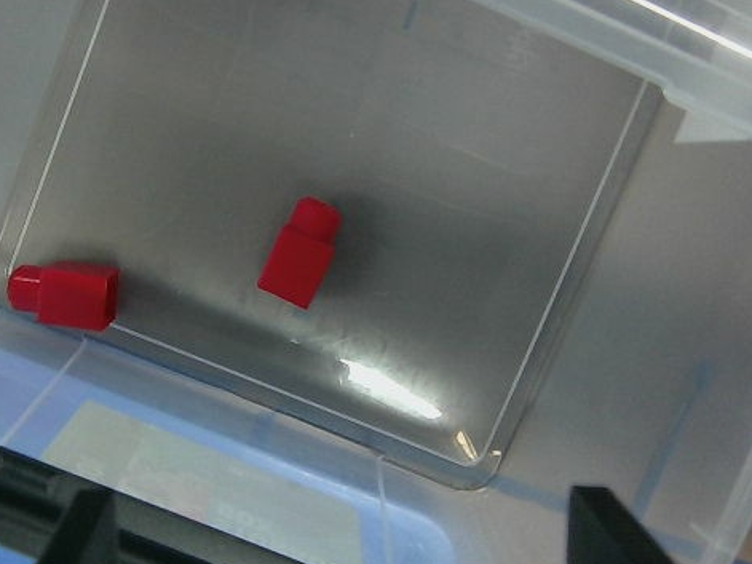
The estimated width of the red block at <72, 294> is 3cm.
